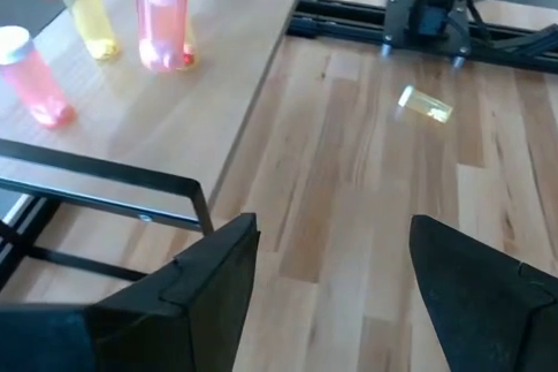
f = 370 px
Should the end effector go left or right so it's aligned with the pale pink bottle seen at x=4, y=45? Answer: left
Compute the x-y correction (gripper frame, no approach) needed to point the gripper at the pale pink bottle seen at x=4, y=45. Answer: left by 18.0 centimetres; up by 4.9 centimetres
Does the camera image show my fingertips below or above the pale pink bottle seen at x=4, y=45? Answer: below
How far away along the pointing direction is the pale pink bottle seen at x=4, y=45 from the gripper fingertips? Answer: 12.0 centimetres
